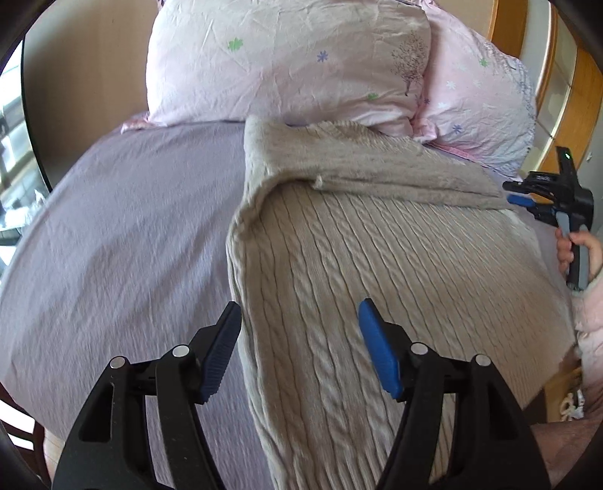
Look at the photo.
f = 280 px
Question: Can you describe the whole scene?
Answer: A beige cable-knit garment is spread out on a bed with a greyish-purple sheet, and two pale patterned pillows lie at the far end. Black gripper jaws with some blue on them reach in from the bottom of the picture. On the right, a person's hand holds another black and blue gripper.

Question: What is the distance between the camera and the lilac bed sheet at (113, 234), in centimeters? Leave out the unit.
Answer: 17.9

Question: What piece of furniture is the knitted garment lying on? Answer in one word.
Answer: Bed

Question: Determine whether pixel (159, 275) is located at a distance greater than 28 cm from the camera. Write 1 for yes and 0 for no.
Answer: 0

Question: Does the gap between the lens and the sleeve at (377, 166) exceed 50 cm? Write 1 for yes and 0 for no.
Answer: 0

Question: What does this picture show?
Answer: It shows a beige knitted garment laid out on a bed, with a gripper in the foreground and a hand holding a second gripper on the right.

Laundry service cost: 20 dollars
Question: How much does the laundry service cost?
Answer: 20 dollars

